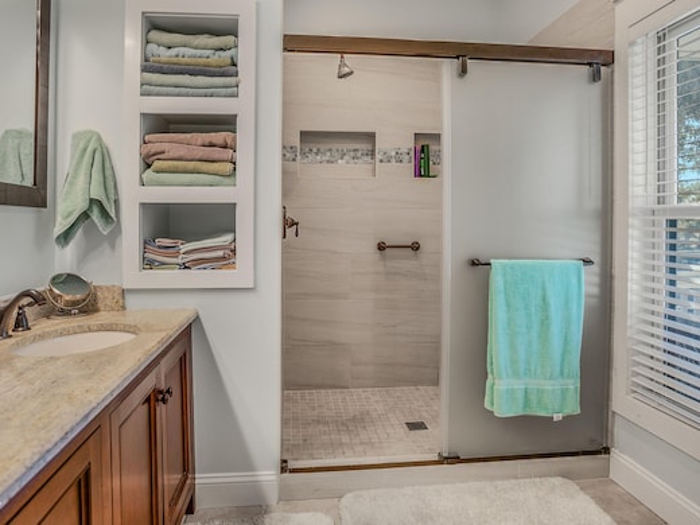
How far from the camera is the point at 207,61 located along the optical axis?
1.71 metres

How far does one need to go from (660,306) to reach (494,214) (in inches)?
29.8

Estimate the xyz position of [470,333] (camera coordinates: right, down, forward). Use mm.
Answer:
(567, 334, 2056)

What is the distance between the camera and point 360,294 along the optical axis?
3091mm

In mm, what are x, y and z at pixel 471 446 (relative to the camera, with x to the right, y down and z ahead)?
(575, 871, 2065)

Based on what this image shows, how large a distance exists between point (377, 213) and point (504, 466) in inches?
68.1

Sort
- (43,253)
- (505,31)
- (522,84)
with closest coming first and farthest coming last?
1. (43,253)
2. (522,84)
3. (505,31)

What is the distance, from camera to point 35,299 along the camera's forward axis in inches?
53.8

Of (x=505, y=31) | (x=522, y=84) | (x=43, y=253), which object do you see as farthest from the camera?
(x=505, y=31)

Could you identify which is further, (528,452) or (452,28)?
(452,28)

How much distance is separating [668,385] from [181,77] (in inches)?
90.9

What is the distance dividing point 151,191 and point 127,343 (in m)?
0.71

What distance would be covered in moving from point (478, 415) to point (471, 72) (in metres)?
1.60

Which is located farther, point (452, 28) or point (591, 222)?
point (452, 28)

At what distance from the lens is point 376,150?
301 cm

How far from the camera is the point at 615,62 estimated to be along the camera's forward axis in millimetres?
2038

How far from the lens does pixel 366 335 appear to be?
312cm

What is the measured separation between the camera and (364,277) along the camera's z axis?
3084 mm

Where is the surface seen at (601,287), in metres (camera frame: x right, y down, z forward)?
(1.20, 0.12, 2.11)

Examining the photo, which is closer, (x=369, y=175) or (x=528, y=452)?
(x=528, y=452)

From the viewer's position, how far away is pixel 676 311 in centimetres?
175

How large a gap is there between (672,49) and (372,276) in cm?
198

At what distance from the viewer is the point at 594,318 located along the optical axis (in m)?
2.12
